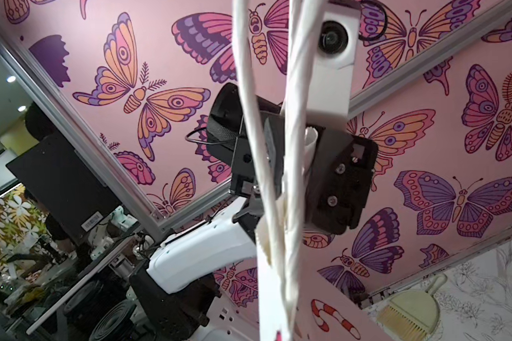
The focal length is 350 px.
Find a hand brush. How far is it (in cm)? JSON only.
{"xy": [411, 313], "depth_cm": 70.8}
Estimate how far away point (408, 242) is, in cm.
81.4
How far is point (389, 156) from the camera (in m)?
0.737
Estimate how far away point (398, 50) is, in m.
0.655
